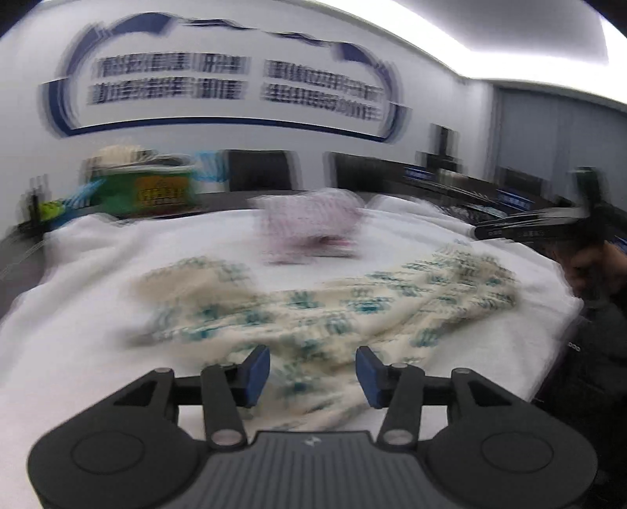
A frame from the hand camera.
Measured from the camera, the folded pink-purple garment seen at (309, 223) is 43.0 cm away.
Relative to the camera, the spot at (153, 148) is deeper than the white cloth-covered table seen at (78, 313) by 183.0 cm.
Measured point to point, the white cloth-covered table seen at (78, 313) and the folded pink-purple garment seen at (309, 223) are 34.0 cm apart.
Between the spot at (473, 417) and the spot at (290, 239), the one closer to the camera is the spot at (473, 417).
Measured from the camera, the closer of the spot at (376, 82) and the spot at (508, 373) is the spot at (508, 373).
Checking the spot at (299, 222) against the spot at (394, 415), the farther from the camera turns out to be the spot at (299, 222).
